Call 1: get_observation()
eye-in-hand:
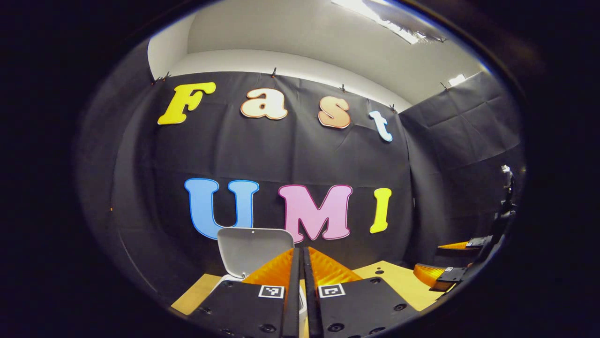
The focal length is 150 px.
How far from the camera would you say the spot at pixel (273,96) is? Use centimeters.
66.9 centimeters
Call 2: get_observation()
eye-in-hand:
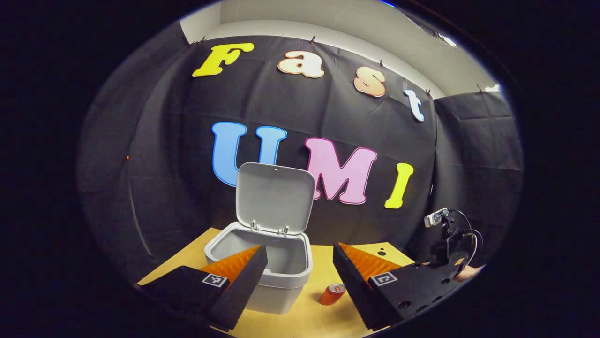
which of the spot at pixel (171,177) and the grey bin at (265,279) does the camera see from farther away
the spot at pixel (171,177)
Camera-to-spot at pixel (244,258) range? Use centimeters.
10.7 centimeters
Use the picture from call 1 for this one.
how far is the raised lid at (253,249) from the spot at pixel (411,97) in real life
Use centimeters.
279.6 centimeters
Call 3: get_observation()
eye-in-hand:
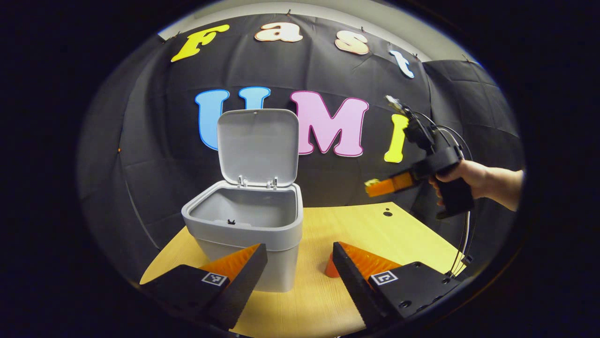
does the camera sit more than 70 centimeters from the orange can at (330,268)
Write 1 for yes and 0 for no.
0
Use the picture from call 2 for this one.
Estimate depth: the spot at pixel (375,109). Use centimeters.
61.0 centimeters
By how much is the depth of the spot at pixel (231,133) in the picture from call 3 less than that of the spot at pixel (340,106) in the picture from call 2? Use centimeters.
28.3 centimeters
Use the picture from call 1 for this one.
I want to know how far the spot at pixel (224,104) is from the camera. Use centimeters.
59.8 centimeters
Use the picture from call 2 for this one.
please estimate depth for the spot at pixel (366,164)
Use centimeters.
65.4 centimeters
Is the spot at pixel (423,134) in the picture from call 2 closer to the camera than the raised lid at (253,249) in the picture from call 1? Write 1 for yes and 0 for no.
0
